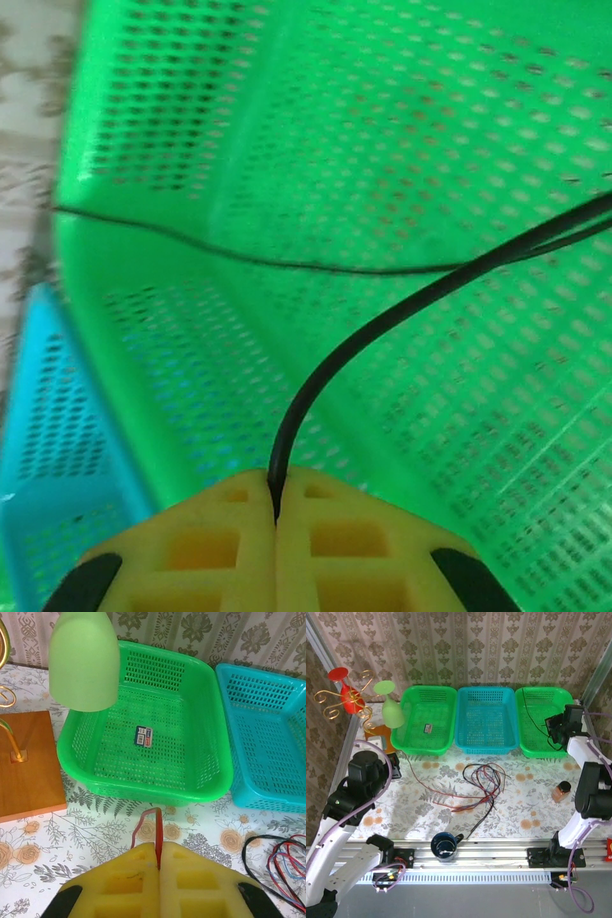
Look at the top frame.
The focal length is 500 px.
Prompt: Give me the difference in range between the green basket @ <495, 153> and the point at <203, 563>, the first being farther.
Response: About 12.8 centimeters

Prompt: Is the point at <172, 209> farther from the camera than the point at <534, 33>, or is it the other way around?
Response: The point at <172, 209>

Prompt: Of the point at <131, 177> and the point at <149, 414>, which has the smaller depth?
Response: The point at <149, 414>

Prompt: The point at <475, 105> and the point at <342, 144>: which of them is farther from the lens?
Response: The point at <342, 144>

